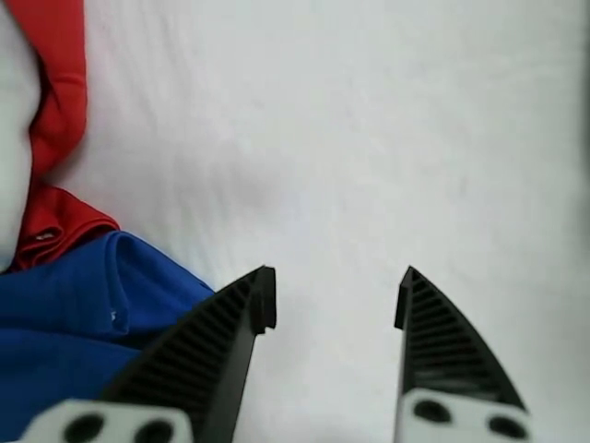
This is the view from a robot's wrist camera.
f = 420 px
<question>Ranking the blue shirt near (74, 323) and the spot at pixel (435, 365) by distance from the camera, which comes out farther? Answer in JSON.</question>
<answer>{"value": "blue shirt near (74, 323)"}</answer>
<question>Less than 30 cm from the camera: is that where the red shirt near (55, 83) is? Answer in JSON.</question>
<answer>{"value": true}</answer>
<question>Which is farther away in this picture, the spot at pixel (210, 323) or the spot at pixel (355, 29)? Answer in JSON.</question>
<answer>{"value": "spot at pixel (355, 29)"}</answer>
